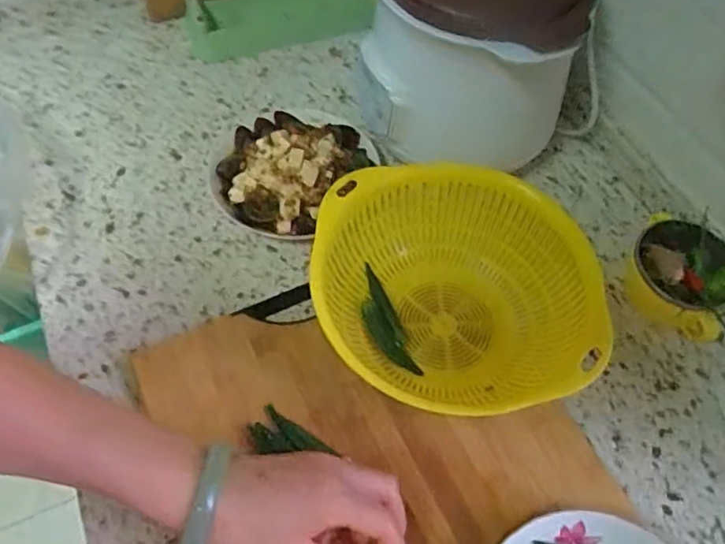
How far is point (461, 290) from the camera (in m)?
0.435
